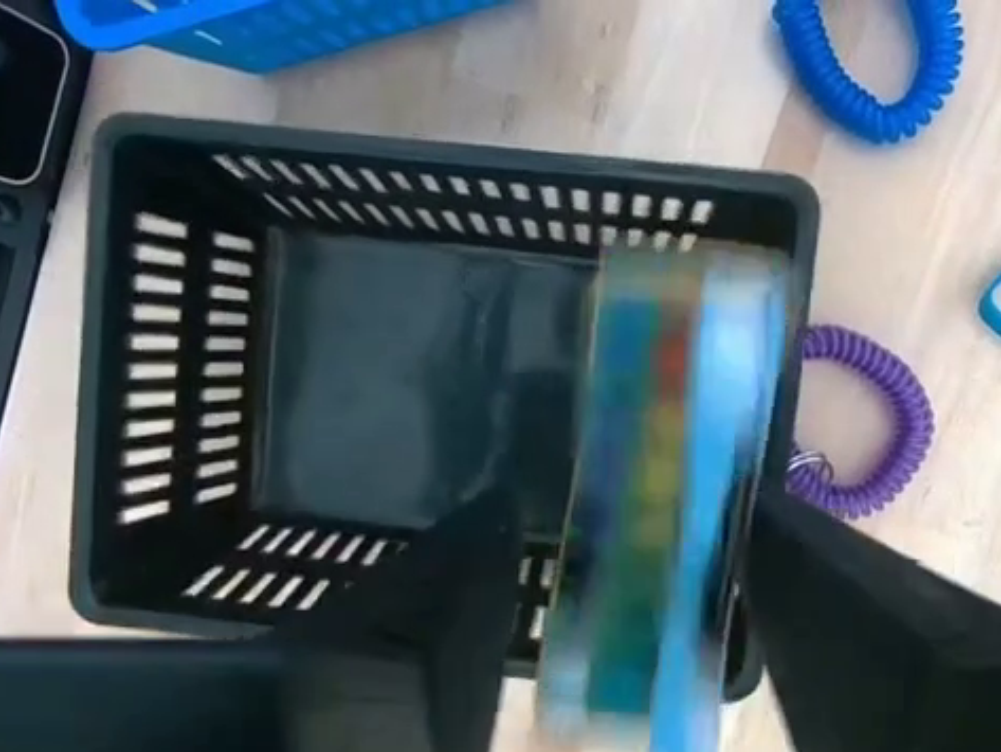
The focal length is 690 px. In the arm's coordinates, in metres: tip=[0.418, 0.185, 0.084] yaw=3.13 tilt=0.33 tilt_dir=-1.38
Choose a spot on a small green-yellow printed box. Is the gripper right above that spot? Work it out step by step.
Small green-yellow printed box: pixel (657, 477)
Where the gripper would land: (643, 500)
Error right in the picture ≈ 0.001 m
Error up in the picture ≈ 0.008 m
Picture right, in the arm's axes = (cos(yaw), sin(yaw)) = (cos(3.13), sin(3.13)) = (-1.000, 0.012)
Picture up, in the arm's axes = (-sin(yaw), cos(yaw)) = (-0.012, -1.000)
Move = error right × picture right + error up × picture up = 0.001 × (-1.000, 0.012) + 0.008 × (-0.012, -1.000) = (-0.001, -0.008) m
Target = tip + move = (0.418, 0.185) + (-0.001, -0.008) = (0.417, 0.177) m
Distance to move = √((-0.001)² + (-0.008)²) = 0.008 m
Lined up (within 0.02 m)? 0.008 < 0.02, so yes
